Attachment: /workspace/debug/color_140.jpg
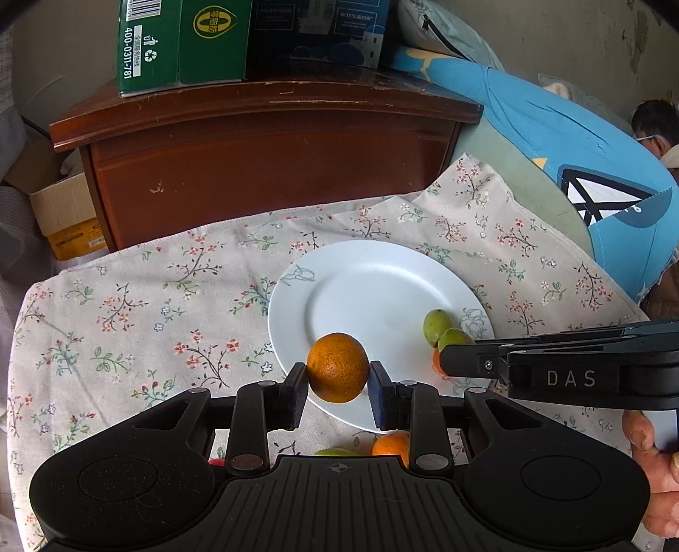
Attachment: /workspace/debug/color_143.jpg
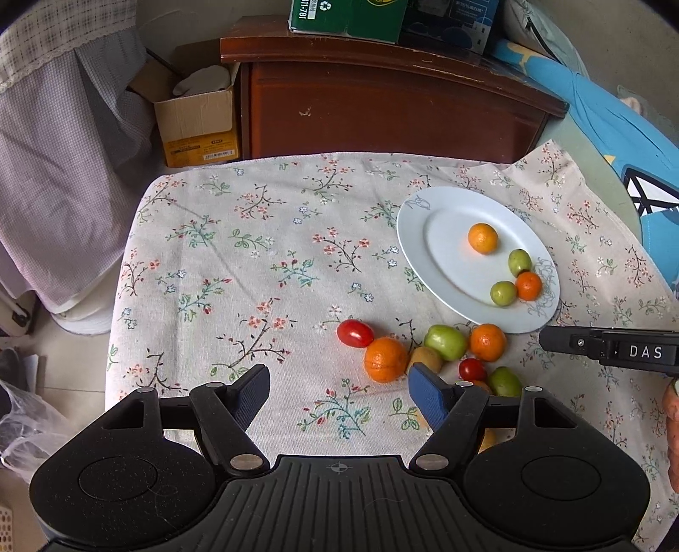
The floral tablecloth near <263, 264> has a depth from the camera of 27.7 cm.
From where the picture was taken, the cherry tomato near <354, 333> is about 23.0 cm away.
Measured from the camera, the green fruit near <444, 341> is 23.2 cm away.
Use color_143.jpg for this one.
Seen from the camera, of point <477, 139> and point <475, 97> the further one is point <477, 139>.
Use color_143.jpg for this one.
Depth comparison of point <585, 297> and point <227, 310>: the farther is point <585, 297>.
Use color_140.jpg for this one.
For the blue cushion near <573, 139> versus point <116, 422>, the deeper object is the blue cushion near <573, 139>.
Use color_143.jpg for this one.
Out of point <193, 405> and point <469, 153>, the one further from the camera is point <469, 153>.
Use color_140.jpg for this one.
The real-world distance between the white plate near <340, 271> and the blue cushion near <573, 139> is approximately 29.9 cm.
